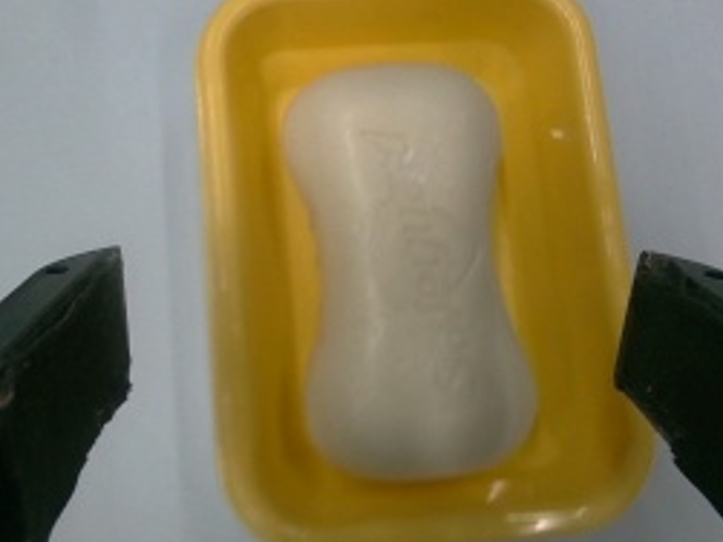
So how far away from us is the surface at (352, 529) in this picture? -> 5 inches
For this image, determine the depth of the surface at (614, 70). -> 8 inches
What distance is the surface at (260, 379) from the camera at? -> 5 inches
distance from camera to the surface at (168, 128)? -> 7 inches
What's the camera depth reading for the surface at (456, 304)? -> 5 inches
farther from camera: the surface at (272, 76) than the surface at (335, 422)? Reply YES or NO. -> YES
